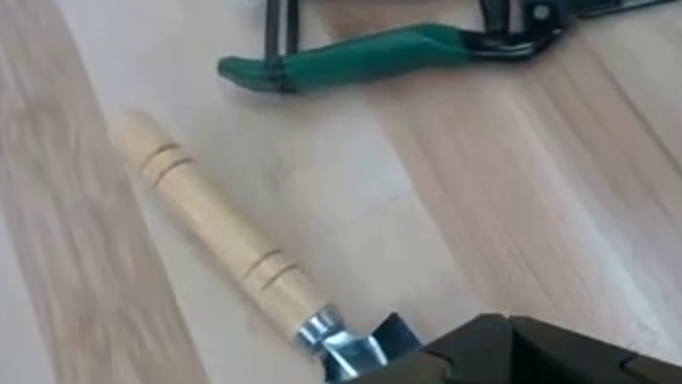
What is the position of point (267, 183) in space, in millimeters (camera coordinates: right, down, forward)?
(-24, -3, 226)

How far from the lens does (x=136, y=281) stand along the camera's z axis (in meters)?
0.227

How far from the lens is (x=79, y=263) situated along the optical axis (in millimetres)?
236

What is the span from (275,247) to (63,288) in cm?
7.9

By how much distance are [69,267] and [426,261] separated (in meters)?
0.124

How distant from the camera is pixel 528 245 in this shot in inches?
7.64

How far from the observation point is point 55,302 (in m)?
0.233

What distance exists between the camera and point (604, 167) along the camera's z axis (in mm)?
196

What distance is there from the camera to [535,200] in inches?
7.81

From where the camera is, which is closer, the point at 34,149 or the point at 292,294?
the point at 292,294

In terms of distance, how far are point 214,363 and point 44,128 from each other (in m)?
0.115

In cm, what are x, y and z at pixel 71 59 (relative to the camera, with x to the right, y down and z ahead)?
(-10.1, -5.0, 26.8)

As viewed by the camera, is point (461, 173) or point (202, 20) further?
point (202, 20)

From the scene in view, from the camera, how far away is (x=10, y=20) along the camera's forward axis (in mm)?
283

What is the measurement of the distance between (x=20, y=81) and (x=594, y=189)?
21.9 cm

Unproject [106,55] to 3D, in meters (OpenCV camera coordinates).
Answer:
(-0.087, -0.051, 0.264)

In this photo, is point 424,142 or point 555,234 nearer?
point 555,234

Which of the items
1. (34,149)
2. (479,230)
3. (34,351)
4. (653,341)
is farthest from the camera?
(34,149)

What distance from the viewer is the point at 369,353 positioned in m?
0.190

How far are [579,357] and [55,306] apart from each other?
0.204 metres

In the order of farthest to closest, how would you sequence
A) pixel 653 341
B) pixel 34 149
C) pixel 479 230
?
pixel 34 149, pixel 479 230, pixel 653 341

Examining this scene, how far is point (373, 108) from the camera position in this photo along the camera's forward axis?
225 mm
